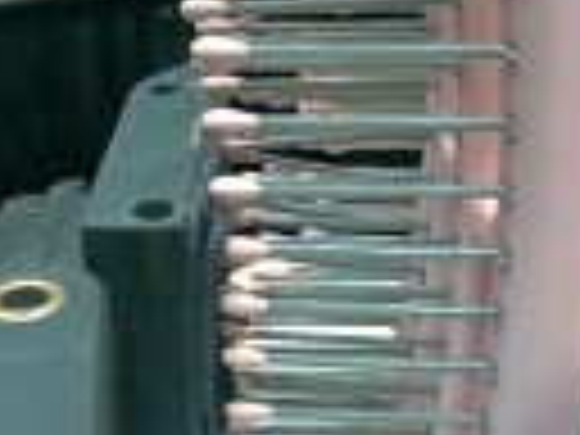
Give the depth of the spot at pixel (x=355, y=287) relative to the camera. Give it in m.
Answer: ~0.086 m
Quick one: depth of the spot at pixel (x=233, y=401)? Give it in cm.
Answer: ~9.4 cm
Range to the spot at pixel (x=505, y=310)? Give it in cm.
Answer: ~7.6 cm
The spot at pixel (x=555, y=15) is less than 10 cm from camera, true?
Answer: yes
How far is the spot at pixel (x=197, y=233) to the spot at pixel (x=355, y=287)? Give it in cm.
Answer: ~1.5 cm
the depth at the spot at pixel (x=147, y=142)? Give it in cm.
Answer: ~9.8 cm
